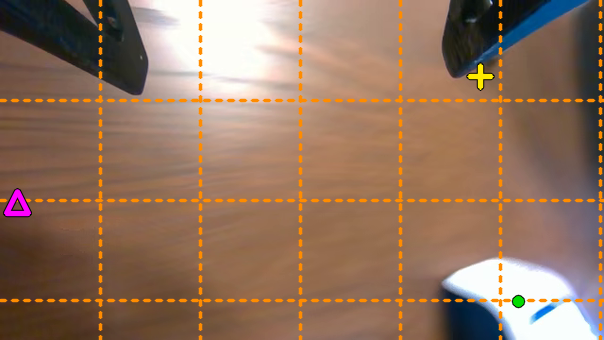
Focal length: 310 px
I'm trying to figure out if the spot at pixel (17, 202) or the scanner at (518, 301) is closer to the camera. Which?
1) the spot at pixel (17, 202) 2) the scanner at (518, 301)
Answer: 1
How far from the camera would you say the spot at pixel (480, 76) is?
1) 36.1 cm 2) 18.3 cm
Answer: 1
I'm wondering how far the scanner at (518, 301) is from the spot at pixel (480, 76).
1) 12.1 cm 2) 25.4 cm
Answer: 2
